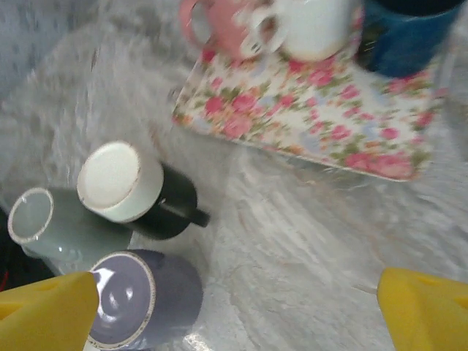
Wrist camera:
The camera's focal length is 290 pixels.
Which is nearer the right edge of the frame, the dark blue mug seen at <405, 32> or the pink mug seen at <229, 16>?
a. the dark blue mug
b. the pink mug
a
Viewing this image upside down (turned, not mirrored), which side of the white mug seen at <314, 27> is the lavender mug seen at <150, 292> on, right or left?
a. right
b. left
a
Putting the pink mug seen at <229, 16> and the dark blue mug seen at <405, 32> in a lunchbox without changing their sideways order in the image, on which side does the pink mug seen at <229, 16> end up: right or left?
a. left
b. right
a
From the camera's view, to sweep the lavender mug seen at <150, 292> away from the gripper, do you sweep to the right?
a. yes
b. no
b
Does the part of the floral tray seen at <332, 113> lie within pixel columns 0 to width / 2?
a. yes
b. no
b
